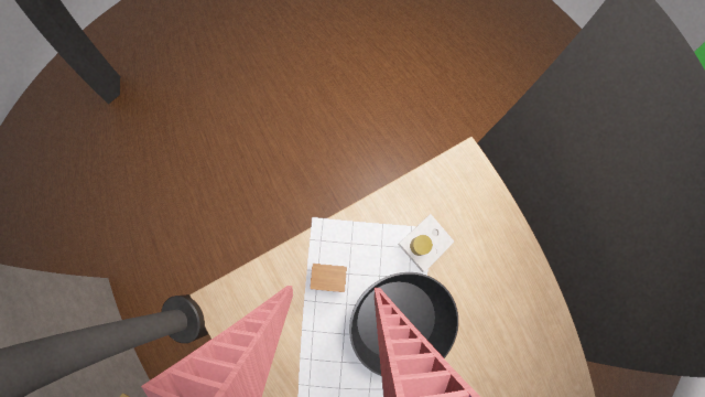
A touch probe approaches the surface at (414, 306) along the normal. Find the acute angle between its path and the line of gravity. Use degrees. 0°
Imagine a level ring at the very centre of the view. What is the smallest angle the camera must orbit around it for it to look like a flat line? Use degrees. 73°
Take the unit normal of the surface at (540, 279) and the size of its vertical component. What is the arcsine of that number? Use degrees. 90°
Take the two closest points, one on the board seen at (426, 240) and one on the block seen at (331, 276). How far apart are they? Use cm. 9.7 cm
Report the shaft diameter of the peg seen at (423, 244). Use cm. 3.3 cm
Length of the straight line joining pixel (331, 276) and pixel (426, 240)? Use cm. 16.4 cm
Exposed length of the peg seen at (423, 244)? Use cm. 2.2 cm
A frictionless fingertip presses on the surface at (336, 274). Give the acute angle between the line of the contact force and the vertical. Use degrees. 0°
